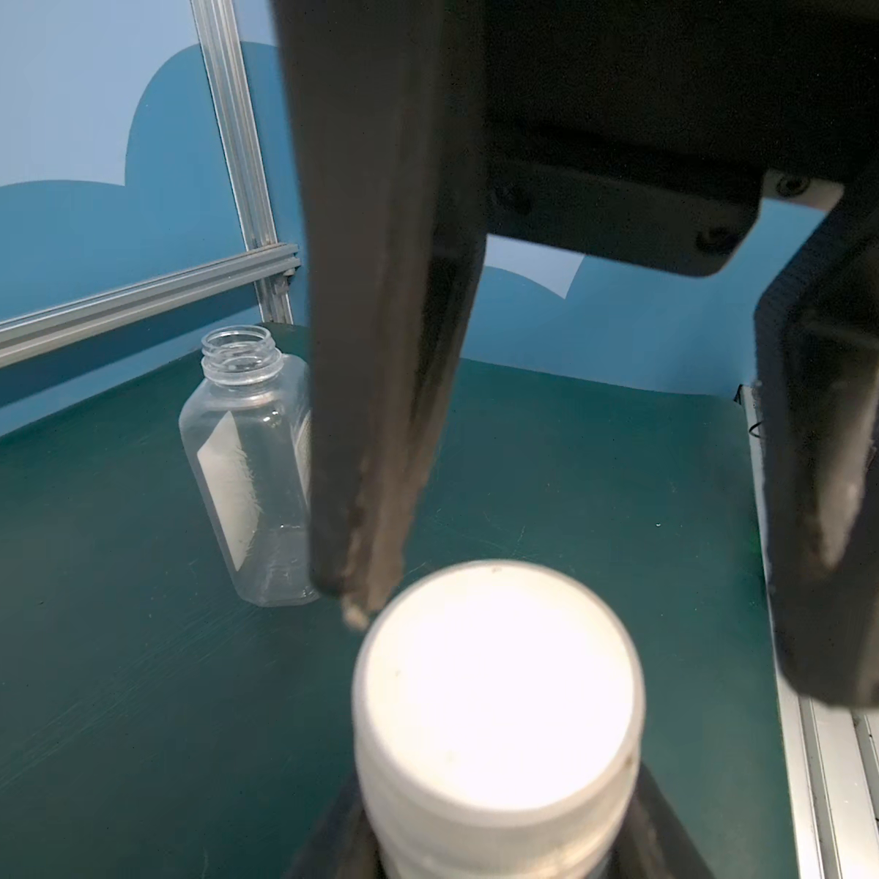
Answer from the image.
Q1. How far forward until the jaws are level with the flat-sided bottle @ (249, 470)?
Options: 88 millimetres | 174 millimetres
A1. 174 millimetres

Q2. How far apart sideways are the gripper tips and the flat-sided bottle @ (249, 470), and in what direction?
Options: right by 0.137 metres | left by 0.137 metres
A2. left by 0.137 metres

